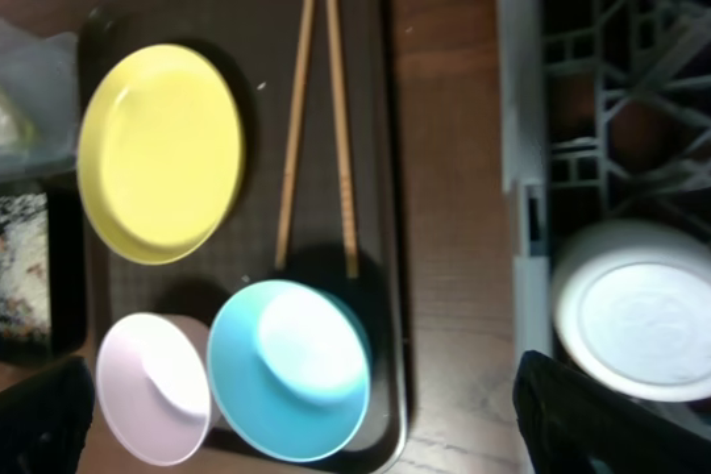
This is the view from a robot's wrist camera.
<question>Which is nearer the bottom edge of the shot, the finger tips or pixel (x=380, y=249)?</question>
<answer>the finger tips</answer>
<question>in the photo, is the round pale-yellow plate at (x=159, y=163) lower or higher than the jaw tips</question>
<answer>higher</answer>
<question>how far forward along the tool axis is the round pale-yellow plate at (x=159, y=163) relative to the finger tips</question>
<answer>~0.300 m</answer>
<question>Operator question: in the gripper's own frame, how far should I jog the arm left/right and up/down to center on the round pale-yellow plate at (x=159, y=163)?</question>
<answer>left: 0.123 m / down: 0.029 m</answer>
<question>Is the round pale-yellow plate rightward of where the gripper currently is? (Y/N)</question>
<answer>N</answer>
